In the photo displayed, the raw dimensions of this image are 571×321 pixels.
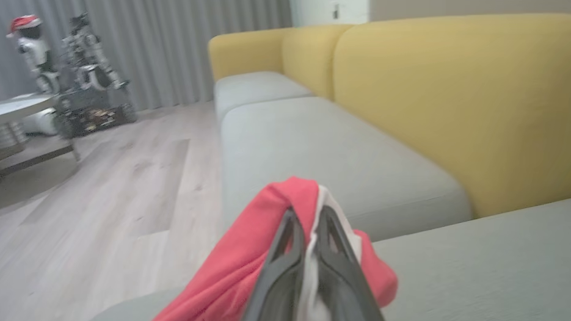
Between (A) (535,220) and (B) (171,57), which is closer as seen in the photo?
(A) (535,220)

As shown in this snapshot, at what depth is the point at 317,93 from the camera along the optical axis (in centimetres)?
180.4

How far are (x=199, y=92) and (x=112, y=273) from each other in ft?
9.253

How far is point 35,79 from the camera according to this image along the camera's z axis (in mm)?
2923

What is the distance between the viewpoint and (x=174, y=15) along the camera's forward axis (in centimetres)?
327.8

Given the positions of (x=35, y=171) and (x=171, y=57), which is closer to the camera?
(x=35, y=171)

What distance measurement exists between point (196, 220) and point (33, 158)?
1383mm

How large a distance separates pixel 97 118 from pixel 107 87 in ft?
1.069

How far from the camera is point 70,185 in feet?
5.774

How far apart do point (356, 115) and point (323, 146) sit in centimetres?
53.3

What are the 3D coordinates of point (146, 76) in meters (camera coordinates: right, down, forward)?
(-1.485, -0.898, 3.411)

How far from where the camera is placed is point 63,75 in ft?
9.952

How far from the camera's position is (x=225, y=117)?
1470mm

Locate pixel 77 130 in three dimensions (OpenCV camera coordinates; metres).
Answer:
(-1.821, -0.262, 2.759)

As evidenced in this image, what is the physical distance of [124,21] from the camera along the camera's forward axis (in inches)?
125.99

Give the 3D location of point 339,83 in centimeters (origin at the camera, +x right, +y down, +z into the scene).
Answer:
(26.6, -37.8, 149.3)

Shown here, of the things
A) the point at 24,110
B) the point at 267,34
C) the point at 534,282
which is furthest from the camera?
the point at 267,34

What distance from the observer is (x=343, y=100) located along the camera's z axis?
146.9 cm

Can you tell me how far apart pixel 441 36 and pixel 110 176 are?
6.008 ft

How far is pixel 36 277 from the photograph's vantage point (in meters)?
1.061

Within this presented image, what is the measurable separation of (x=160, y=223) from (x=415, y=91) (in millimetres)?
1114

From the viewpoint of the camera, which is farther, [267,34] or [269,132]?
[267,34]

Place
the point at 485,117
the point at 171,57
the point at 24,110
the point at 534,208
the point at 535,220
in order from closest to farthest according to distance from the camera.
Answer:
1. the point at 535,220
2. the point at 534,208
3. the point at 485,117
4. the point at 24,110
5. the point at 171,57
